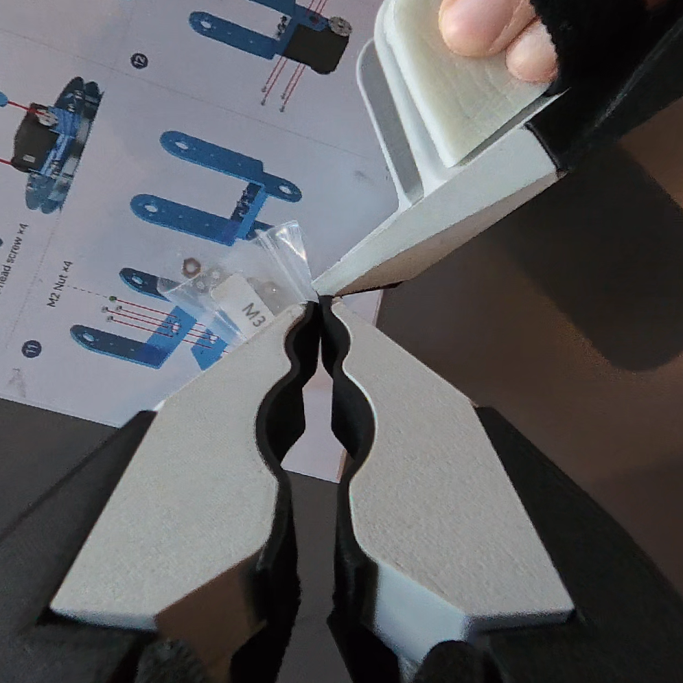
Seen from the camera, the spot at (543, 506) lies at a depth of 7.8 centimetres.
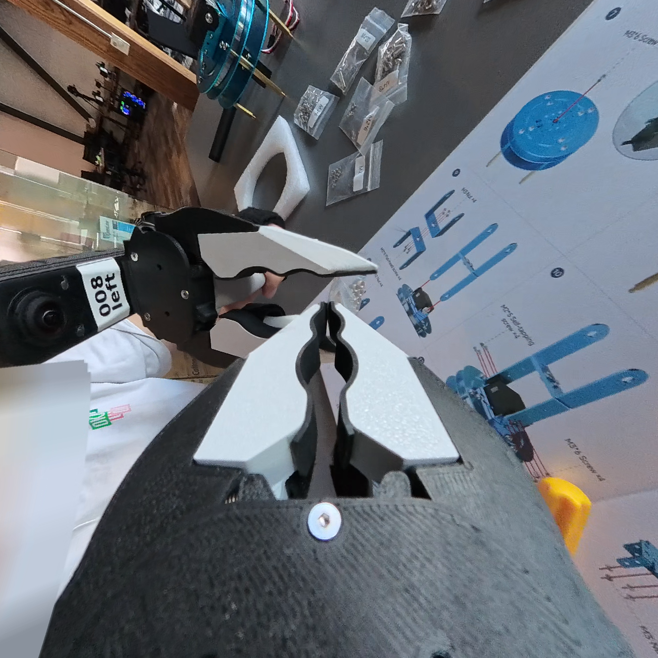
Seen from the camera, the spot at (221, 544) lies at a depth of 4.7 centimetres.
